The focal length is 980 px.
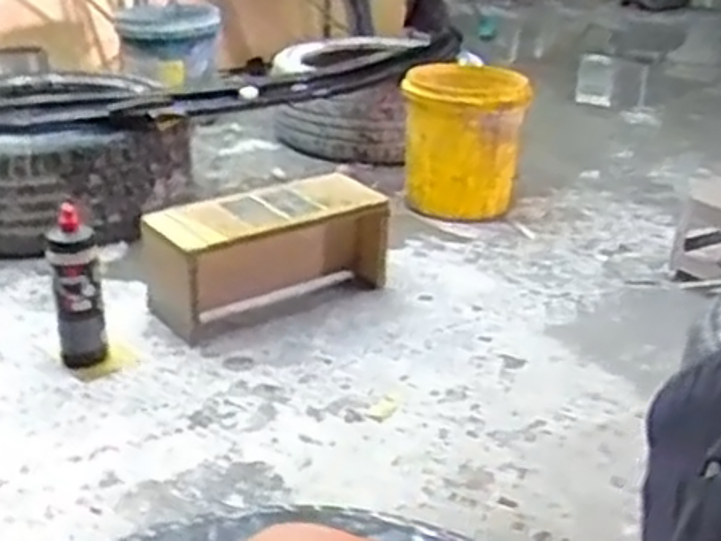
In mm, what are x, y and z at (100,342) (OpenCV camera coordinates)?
(-443, 122, 1654)

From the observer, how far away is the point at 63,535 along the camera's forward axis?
4.170 ft

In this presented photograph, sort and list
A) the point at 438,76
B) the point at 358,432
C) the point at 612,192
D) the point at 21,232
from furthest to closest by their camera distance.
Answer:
the point at 612,192 > the point at 438,76 > the point at 21,232 > the point at 358,432

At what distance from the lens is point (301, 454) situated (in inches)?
57.00

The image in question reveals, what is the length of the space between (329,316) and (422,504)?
21.74 inches

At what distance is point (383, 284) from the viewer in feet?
6.607

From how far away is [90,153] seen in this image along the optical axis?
2.005 m

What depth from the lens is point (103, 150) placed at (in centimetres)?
201.4

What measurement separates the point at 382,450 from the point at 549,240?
889 mm

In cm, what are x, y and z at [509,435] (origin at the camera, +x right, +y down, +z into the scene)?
(22.7, 25.2, 150.6)

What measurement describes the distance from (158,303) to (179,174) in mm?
485

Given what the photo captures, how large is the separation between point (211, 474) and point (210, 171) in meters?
1.356

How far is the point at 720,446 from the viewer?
31.3 cm

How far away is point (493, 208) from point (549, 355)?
28.44 inches

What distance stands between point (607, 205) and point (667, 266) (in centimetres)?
42.1

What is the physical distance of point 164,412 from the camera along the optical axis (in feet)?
5.051

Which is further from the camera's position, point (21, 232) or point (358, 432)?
point (21, 232)

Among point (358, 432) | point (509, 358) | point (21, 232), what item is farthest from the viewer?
point (21, 232)

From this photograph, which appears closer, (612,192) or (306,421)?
(306,421)

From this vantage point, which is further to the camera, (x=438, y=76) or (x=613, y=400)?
(x=438, y=76)

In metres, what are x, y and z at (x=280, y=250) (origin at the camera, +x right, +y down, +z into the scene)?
(-0.146, -0.037, 1.783)

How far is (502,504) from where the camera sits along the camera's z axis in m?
1.361

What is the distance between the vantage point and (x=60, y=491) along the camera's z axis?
1.342 metres
